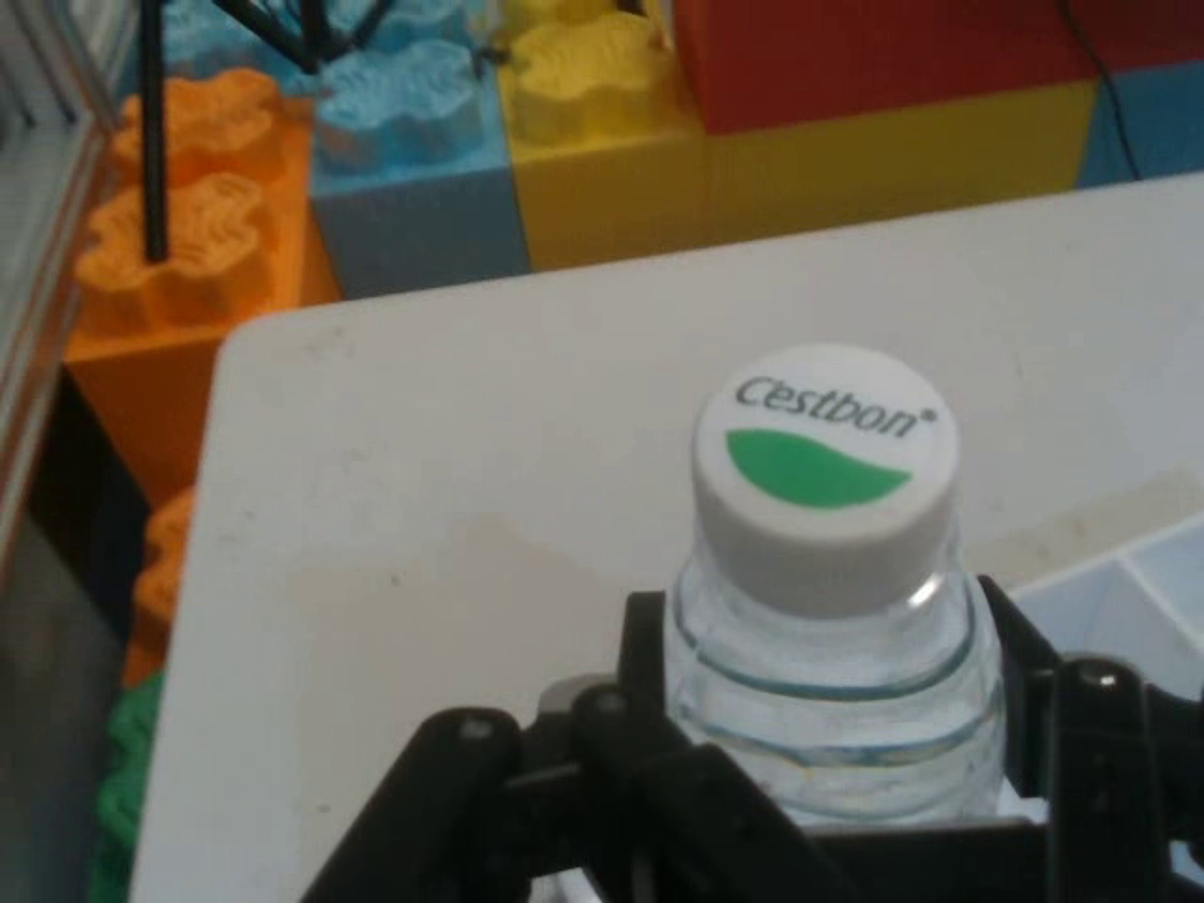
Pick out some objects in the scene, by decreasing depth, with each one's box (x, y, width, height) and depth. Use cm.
- yellow toy block: [707, 81, 388, 162]; 86.5 cm
- blue toy block: [1078, 62, 126, 126]; 86.2 cm
- orange toy block: [111, 68, 173, 120]; 83.5 cm
- blue toy block: [310, 40, 221, 259]; 83.0 cm
- yellow toy block: [499, 13, 206, 258]; 82.8 cm
- red toy block: [673, 0, 531, 134]; 79.0 cm
- orange toy block: [66, 115, 273, 391]; 72.9 cm
- orange toy block: [122, 489, 72, 198]; 72.2 cm

